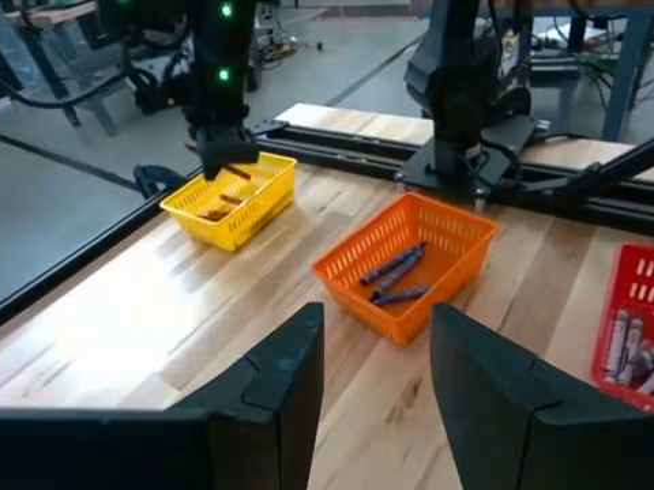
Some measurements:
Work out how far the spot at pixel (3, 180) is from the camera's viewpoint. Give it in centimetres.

about 302.5 cm

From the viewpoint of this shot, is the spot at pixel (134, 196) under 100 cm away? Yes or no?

no

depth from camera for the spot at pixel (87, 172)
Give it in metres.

about 2.884 m

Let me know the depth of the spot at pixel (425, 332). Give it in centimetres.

about 40.4 cm

